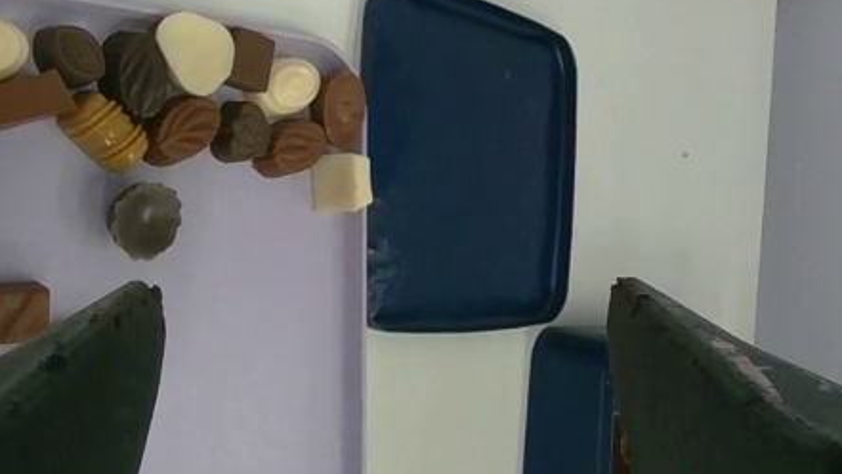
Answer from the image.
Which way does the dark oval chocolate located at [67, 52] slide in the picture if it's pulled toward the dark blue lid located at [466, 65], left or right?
Right
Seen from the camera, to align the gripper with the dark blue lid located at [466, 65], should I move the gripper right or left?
Right
